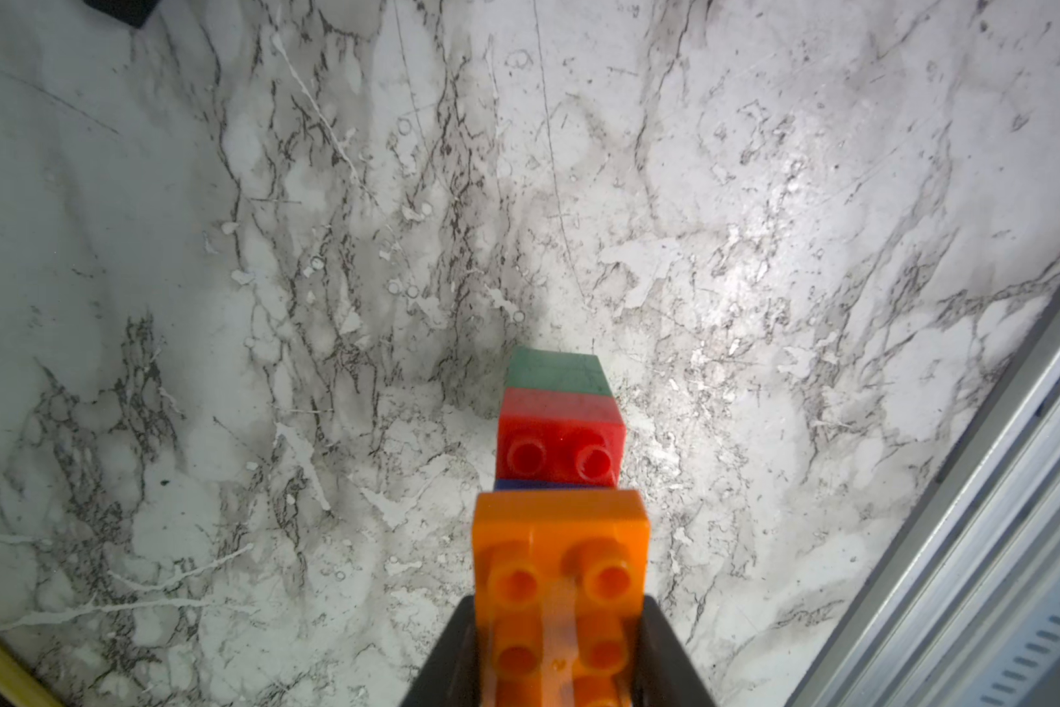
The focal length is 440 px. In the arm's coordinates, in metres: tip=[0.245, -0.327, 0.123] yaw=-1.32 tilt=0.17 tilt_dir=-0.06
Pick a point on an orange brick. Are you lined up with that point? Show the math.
Orange brick: at (559, 546)
Where the gripper would land: (550, 615)
Error right in the picture ≈ 0.001 m
Error up in the picture ≈ 0.024 m
Picture right, in the arm's axes = (cos(yaw), sin(yaw)) = (cos(-1.32), sin(-1.32)) = (0.248, -0.969)
Picture up, in the arm's axes = (-sin(yaw), cos(yaw)) = (0.969, 0.248)
Move = error right × picture right + error up × picture up = 0.001 × (0.248, -0.969) + 0.024 × (0.969, 0.248) = (0.024, 0.005) m
Target = tip + move = (0.245, -0.327) + (0.024, 0.005) = (0.269, -0.322) m
Length of the move = √(0.024² + 0.005²) = 0.025 m
Lined up (within 0.02 m)? 0.025 ≥ 0.02, so no
